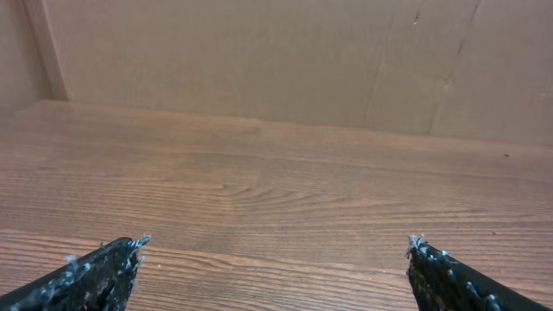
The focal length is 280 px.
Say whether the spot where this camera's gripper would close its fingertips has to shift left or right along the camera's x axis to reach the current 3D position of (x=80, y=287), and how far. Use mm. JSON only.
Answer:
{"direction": "left", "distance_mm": 48}

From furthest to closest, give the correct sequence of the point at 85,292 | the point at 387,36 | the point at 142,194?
the point at 387,36, the point at 142,194, the point at 85,292

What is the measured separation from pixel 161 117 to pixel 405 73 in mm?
508

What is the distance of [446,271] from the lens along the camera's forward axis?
0.077 meters

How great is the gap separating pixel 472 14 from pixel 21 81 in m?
0.893

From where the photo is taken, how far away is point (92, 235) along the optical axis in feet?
1.005

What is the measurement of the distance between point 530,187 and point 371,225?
31.4 centimetres

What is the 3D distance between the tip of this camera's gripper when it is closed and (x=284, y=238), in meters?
0.237

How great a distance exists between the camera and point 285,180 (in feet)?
1.394

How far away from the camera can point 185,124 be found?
0.571m

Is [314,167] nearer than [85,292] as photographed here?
No

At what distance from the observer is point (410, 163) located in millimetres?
498

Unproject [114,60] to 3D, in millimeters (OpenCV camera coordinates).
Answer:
(-340, -200, 580)

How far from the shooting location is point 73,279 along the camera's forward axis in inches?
2.62

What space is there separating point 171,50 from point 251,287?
0.486 metres

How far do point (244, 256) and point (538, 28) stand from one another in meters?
0.637

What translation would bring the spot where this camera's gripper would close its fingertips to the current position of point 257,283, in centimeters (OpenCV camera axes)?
(-1.8, 9.0, 17.6)

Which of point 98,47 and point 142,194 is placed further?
point 98,47

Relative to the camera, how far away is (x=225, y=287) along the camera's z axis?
0.870ft

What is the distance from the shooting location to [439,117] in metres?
0.593

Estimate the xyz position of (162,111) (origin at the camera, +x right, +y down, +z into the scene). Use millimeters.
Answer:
(-256, -100, 621)

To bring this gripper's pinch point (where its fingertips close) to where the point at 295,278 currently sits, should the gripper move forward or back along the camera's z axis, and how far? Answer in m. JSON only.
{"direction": "forward", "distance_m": 0.184}

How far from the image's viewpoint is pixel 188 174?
1.381ft

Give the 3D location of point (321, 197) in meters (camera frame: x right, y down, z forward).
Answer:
(0.062, 0.058, 0.395)

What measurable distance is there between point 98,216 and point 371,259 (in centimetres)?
32.1

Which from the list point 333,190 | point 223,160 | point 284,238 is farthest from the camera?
point 223,160

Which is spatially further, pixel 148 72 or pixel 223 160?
pixel 148 72
